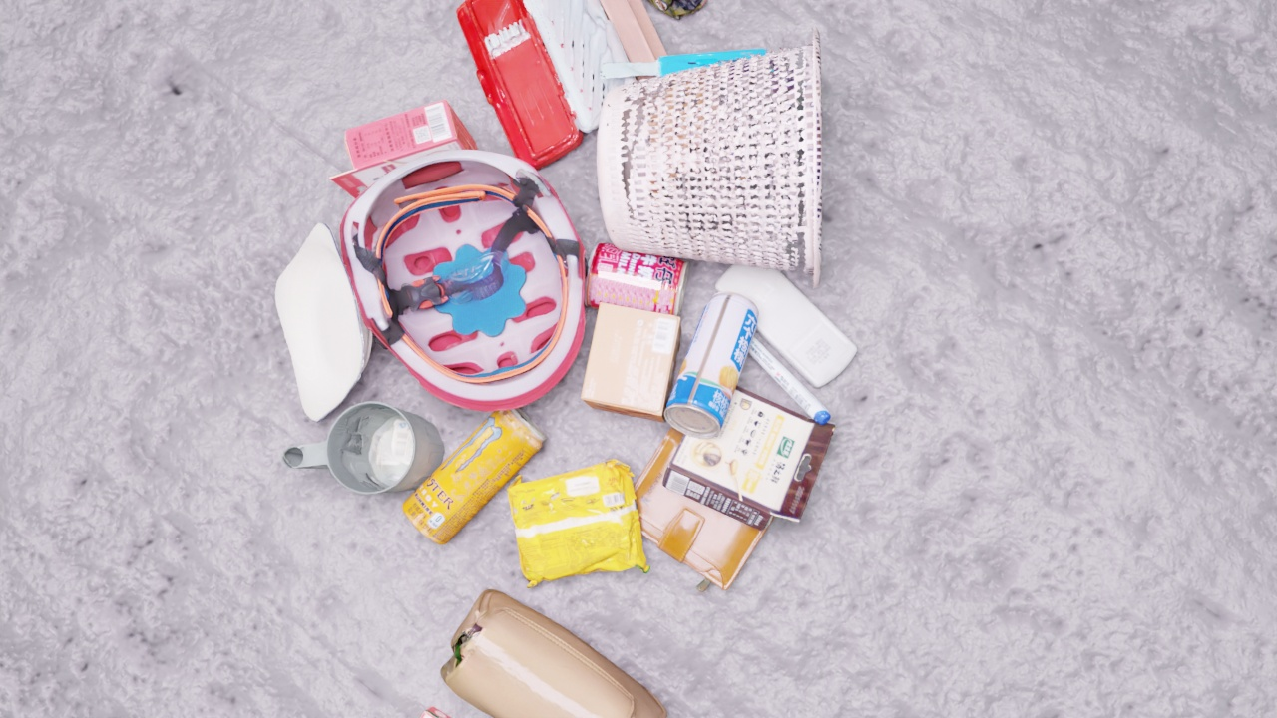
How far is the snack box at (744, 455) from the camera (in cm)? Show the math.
Opposite edges: (681, 438), (811, 489)
Real span ≈ 13.0 cm
Apparent span = √((811 - 681)² + (489 - 438)²) = 140 px
Focal length ≈ 920 px
Distance from the camera = focal length · real span / apparent span = 920 · 13.0 / 140 = 85.4 cm
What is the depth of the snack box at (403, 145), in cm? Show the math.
Opposite edges: (330, 178), (463, 123)
Real span ≈ 14.2 cm
Apparent span = √((463 - 330)² + (178 - 123)²) = 144 px
Distance from the camera = focal length · real span / apparent span = 920 · 14.2 / 144 = 90.7 cm
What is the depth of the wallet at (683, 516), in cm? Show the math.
Opposite edges: (642, 471), (755, 548)
Real span ≈ 13.1 cm
Apparent span = √((755 - 642)² + (548 - 471)²) = 137 px
Distance from the camera = focal length · real span / apparent span = 920 · 13.1 / 137 = 88.0 cm
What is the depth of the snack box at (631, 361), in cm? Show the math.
Opposite edges: (643, 310), (622, 414)
Real span ≈ 10.1 cm
Apparent span = √((643 - 622)² + (414 - 310)²) = 106 px
Distance from the camera = focal length · real span / apparent span = 920 · 10.1 / 106 = 87.7 cm
